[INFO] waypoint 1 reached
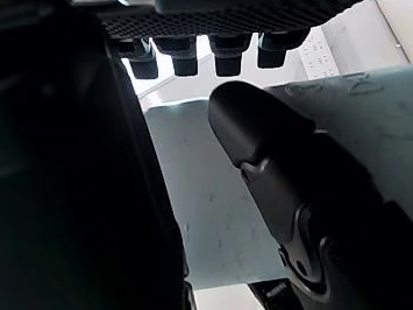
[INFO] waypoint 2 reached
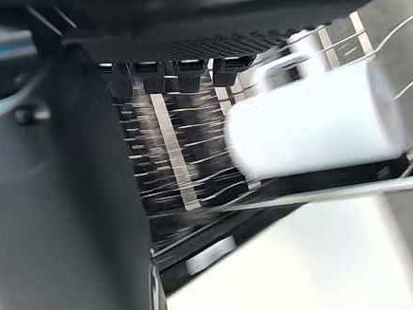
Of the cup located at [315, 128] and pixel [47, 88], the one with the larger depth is the cup located at [315, 128].
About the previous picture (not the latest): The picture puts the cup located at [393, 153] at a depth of 9.9 cm.
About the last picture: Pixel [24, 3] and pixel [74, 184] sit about 3.2 cm from each other.
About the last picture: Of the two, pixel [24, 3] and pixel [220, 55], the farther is pixel [220, 55].
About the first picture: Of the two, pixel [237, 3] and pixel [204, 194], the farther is pixel [204, 194].
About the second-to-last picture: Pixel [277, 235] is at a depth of 8.1 cm.
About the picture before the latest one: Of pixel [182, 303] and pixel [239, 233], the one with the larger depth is pixel [239, 233].
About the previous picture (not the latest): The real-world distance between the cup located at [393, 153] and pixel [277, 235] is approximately 4.5 cm.
